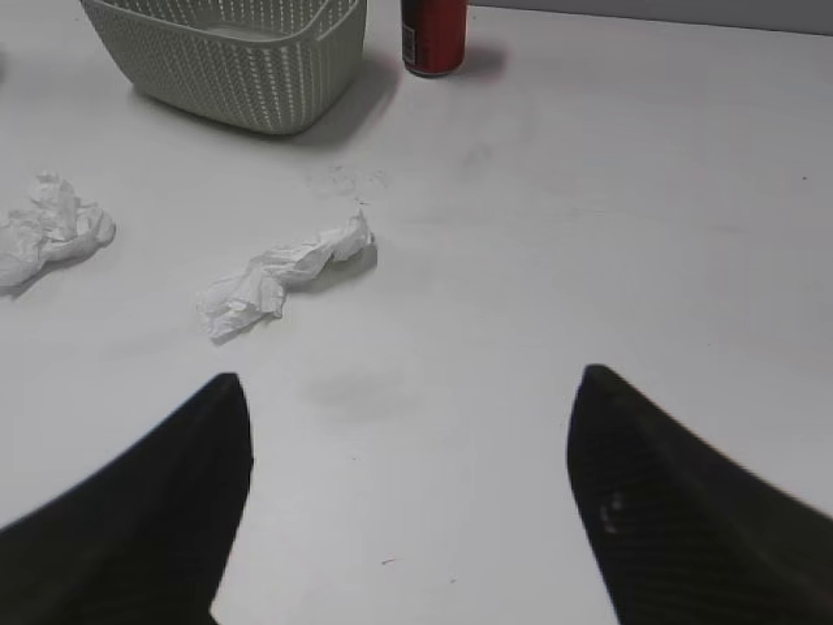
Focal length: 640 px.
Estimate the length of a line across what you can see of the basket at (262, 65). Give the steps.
Physical size ≈ 19.1 cm
Edge pixels: (119, 67), (358, 67)
Apparent size = 358 - 119 = 239 px
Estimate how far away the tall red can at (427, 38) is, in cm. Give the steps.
Physical size ≈ 5.3 cm
Edge pixels: (402, 38), (465, 38)
Apparent size = 465 - 402 = 63 px
Distance = focal length × physical size / apparent size = 640 × 5.3 / 63 = 53.8 cm
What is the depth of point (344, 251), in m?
0.401
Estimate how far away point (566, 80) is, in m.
0.550
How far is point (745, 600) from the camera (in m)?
0.065
